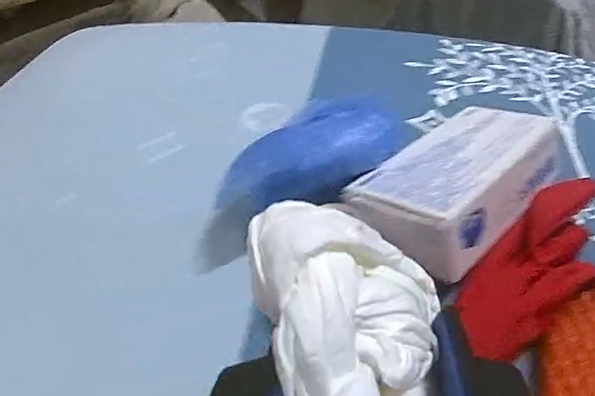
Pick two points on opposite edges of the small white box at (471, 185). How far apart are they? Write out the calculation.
Real span ≈ 6.1 cm
Endpoints: (421, 137), (512, 224)
Apparent span = √((512 − 421)² + (224 − 137)²) = 126 px
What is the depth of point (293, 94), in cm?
34.3
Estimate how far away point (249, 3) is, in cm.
179.0
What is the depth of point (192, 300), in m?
0.211
